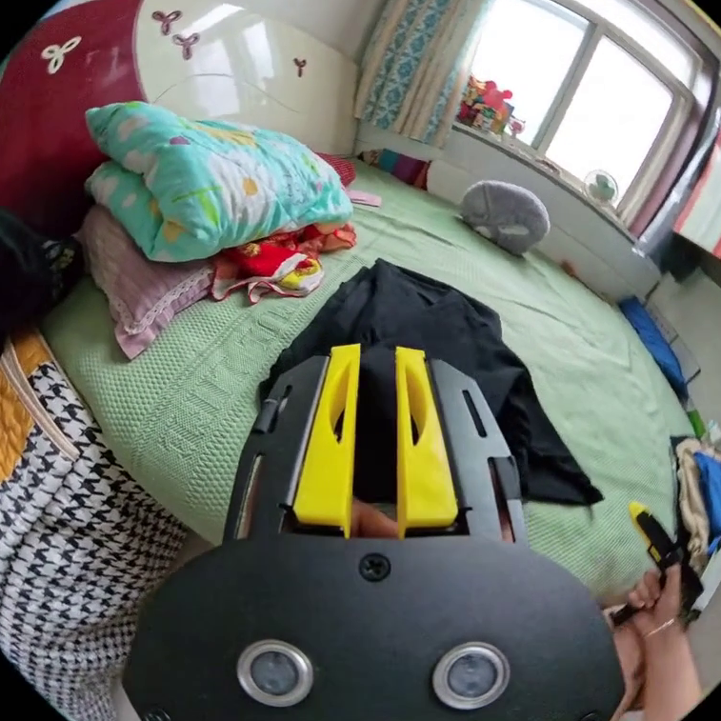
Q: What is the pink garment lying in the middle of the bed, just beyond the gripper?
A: The garment lying there is black, not pink.
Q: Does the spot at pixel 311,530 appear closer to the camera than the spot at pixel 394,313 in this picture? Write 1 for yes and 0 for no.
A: 1
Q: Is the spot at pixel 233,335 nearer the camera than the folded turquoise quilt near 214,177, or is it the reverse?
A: folded turquoise quilt near 214,177
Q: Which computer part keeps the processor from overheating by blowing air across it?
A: The cooling fan
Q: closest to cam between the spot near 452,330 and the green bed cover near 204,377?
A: green bed cover
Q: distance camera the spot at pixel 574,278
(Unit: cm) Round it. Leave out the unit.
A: 128
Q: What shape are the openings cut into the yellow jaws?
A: They are curved, like half of an oval.
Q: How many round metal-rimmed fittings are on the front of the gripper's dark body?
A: Two
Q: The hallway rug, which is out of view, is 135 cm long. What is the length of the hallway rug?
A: 135 cm
